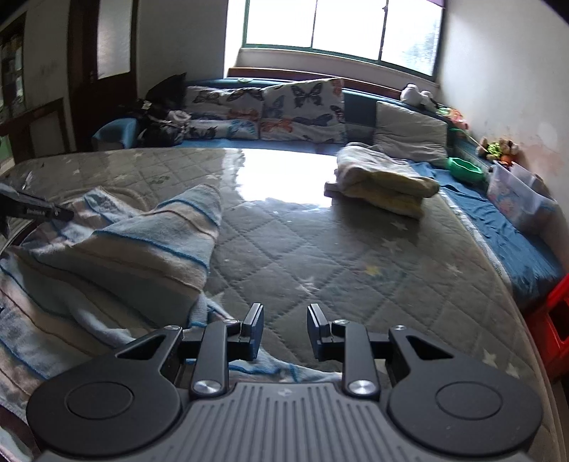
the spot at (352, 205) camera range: 37.6 centimeters
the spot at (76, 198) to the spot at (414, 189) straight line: 54.4 centimeters
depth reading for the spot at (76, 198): 33.9 centimeters
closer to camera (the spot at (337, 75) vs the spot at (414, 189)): the spot at (414, 189)
